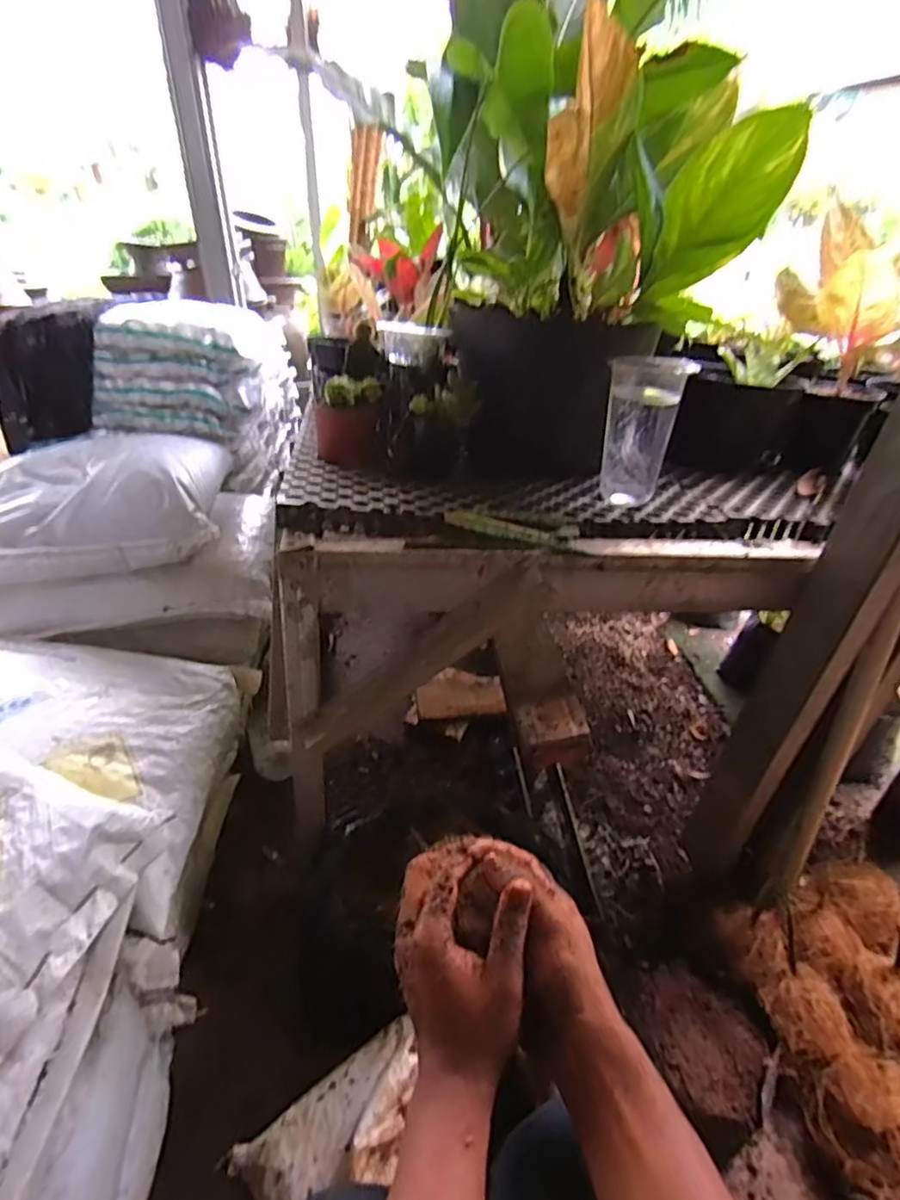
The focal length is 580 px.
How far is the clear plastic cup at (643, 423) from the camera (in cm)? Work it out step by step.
Opposite edges: (655, 356), (640, 506)
Real size ≈ 17.2 cm
Size in pixels = √((655 − 640)² + (506 − 356)²) = 151 px
Distance from the camera = focal length × real size ÷ size in pixels = 580 × 17.2 ÷ 151 = 66.1 cm
